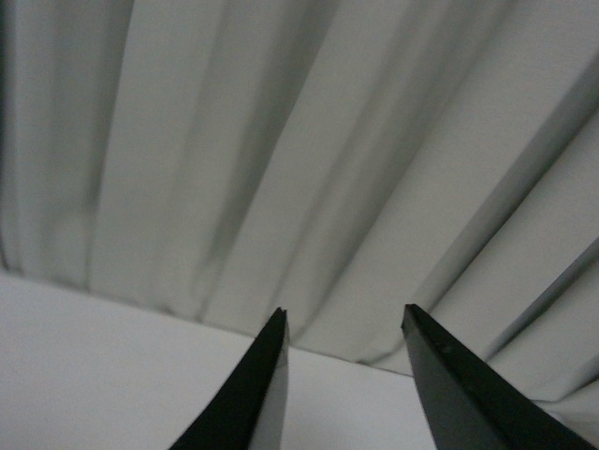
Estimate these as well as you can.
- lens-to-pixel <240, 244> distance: 39.9cm
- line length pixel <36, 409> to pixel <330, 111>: 38.2cm
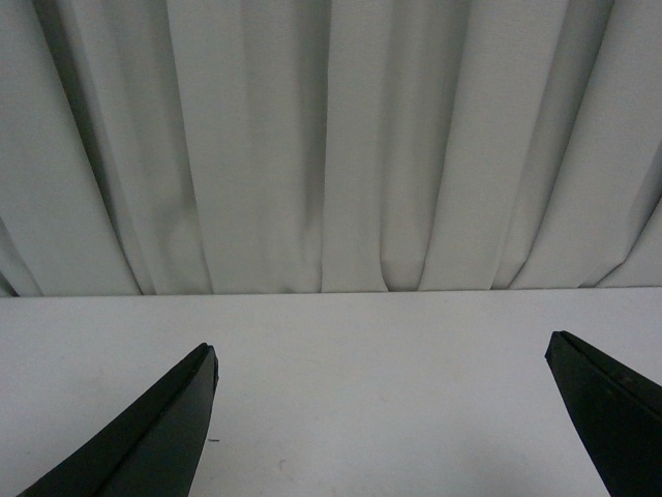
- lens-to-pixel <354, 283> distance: 54.0cm
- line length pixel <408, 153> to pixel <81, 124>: 35.1cm
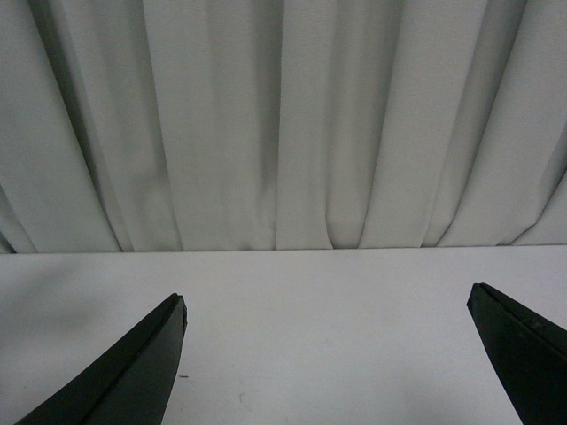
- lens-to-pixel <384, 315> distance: 43.9cm
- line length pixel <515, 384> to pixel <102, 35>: 44.6cm
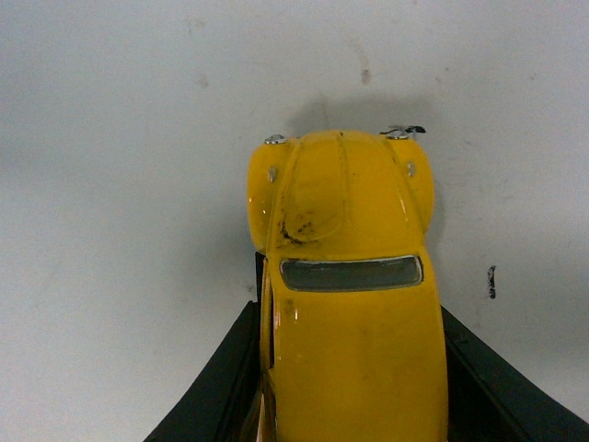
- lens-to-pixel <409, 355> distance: 7.4cm
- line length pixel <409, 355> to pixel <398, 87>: 8.3cm
